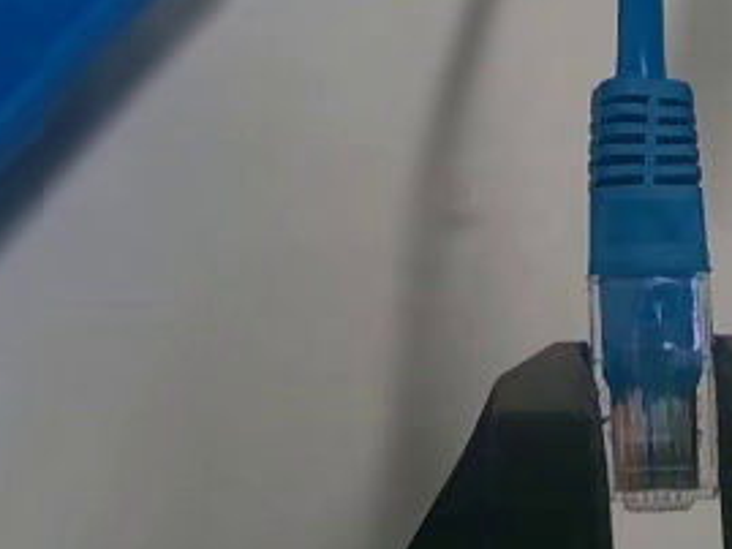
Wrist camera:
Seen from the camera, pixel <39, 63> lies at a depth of 166 mm.
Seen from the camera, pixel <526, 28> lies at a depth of 204 mm.
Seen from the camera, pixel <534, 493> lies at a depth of 70 mm.
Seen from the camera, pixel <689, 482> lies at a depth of 92 mm.
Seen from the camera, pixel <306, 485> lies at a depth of 159 mm.
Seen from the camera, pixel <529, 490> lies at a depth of 70 mm.
